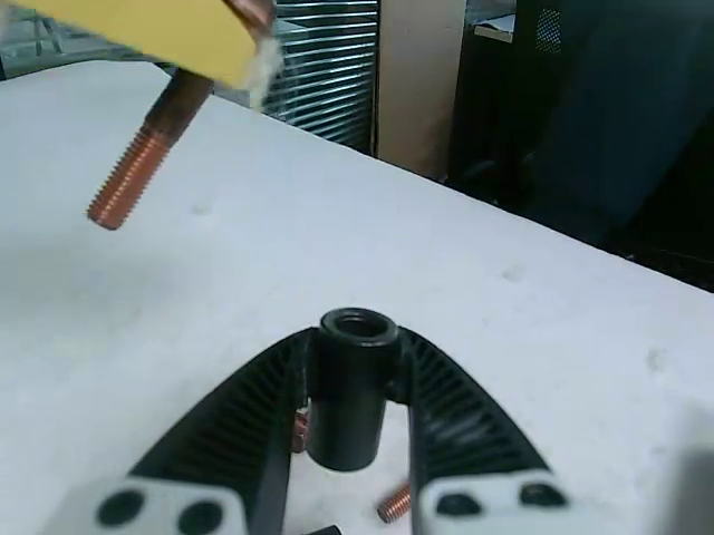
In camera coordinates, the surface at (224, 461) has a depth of 0.082 meters.
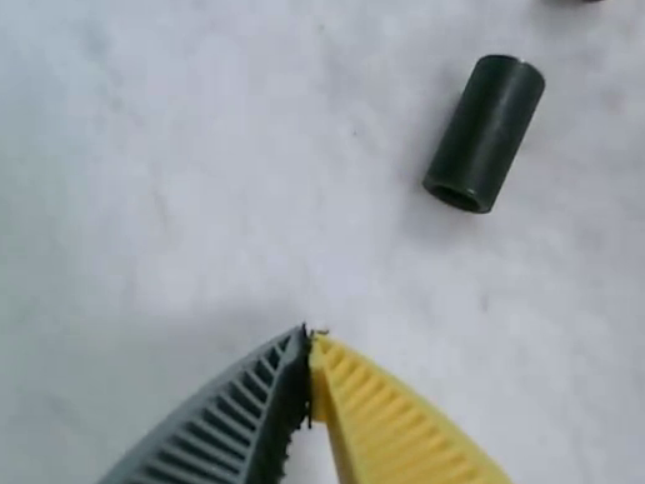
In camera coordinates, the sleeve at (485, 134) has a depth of 0.128 meters.
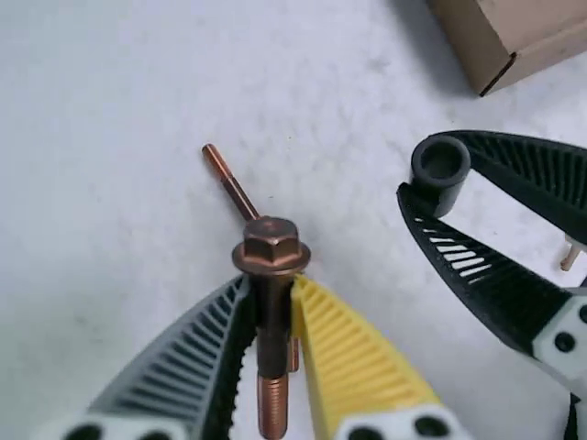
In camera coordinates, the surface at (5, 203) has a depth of 0.298 meters.
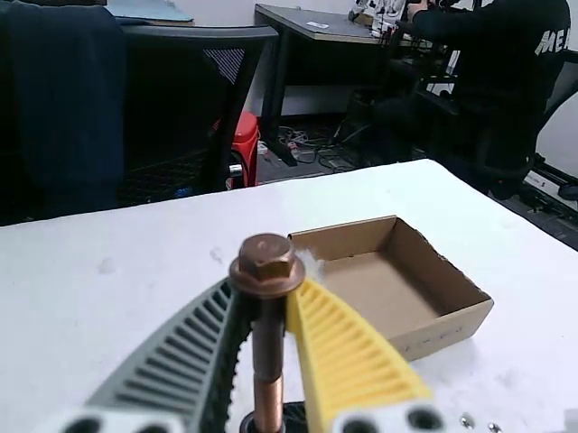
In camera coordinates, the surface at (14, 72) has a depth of 0.483 meters.
